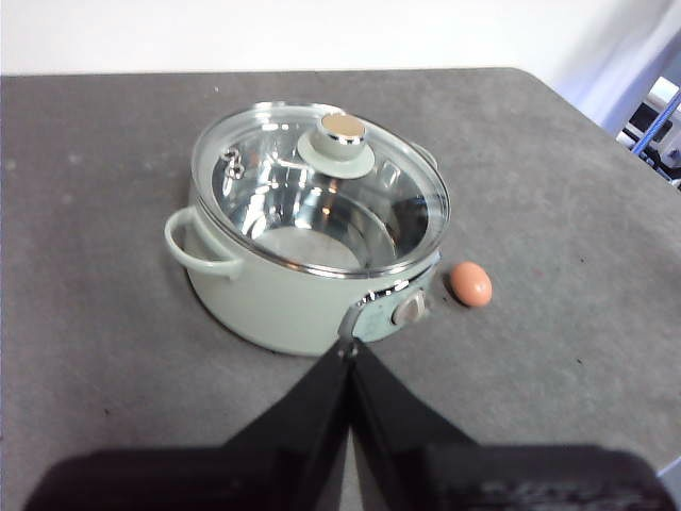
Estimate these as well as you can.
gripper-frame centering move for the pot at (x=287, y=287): Left by 46 mm, then down by 81 mm.
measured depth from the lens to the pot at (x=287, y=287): 370 mm.
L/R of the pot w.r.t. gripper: Left.
